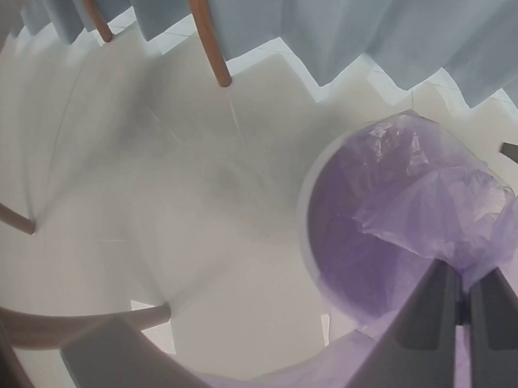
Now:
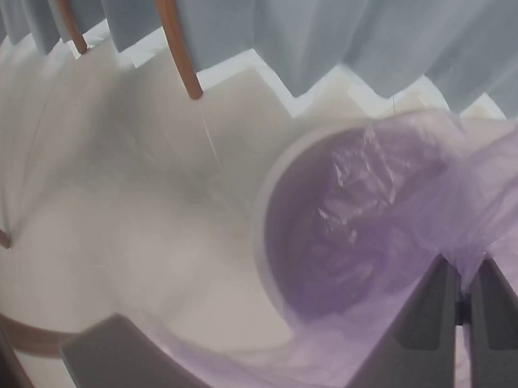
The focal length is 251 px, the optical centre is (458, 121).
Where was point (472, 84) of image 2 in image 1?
[489, 79]
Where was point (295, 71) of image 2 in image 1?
[322, 63]
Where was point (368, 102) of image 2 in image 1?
[388, 91]
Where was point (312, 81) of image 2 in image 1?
[337, 71]
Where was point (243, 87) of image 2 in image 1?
[269, 73]
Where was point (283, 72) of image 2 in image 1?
[309, 62]
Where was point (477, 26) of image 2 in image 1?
[496, 25]
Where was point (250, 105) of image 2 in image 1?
[277, 91]
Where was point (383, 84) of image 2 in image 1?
[403, 76]
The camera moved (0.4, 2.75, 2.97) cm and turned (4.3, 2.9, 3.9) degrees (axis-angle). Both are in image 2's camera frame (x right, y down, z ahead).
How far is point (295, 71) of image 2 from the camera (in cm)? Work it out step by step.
Same point in image 1: (322, 63)
Lens distortion: too large to triangulate
Estimated depth ≈ 40.3 cm
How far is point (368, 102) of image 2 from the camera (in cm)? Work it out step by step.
Same point in image 1: (388, 91)
Lens distortion: small
Corrected for the turn = (388, 91) rotated by (-4.3, -2.9, -3.9) degrees = (373, 115)
Shift in y = 115 − 102 = 13 px
Pixels from centre = 115 − 121 = -6 px
Depth = (focal length × move down − pixels from centre × move ahead) / shift = (251 × 2.75 − (-6) × 2.97) / 13 = (690.25 − (-17.82)) / 13 = 708.07 / 13 = 54.5 cm
